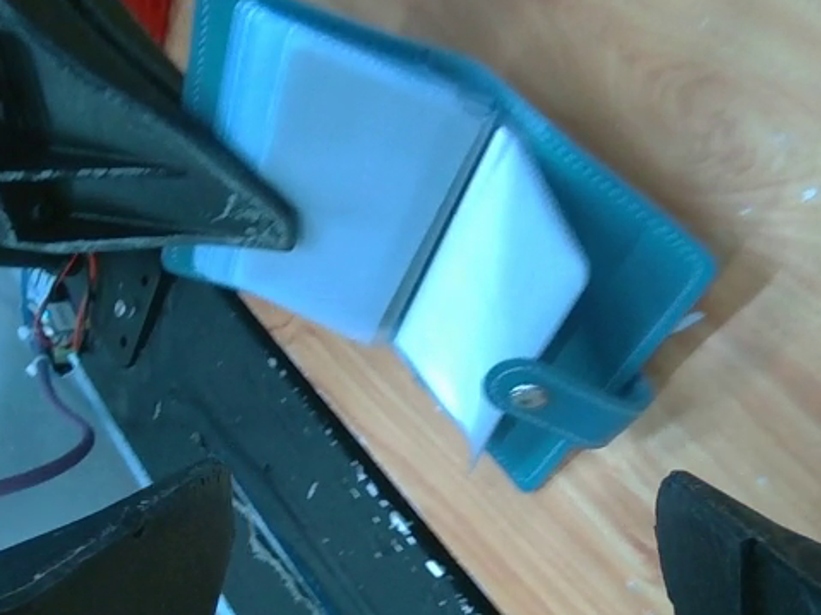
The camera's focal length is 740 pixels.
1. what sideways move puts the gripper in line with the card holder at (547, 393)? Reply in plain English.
Around 2.5 cm to the right.
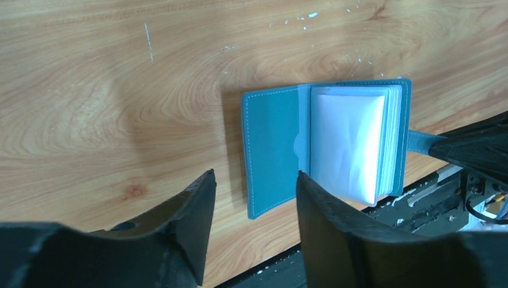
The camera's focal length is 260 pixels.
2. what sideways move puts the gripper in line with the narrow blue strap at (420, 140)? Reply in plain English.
Around 13.7 cm to the right.
